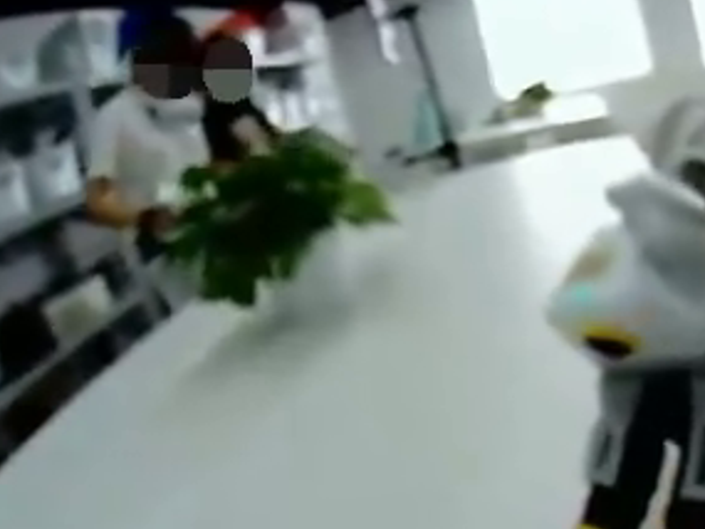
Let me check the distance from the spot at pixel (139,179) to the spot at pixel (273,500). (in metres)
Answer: 1.308 m
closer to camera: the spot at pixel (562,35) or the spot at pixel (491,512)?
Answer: The spot at pixel (491,512)
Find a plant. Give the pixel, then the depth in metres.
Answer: (263,216), 0.762 m
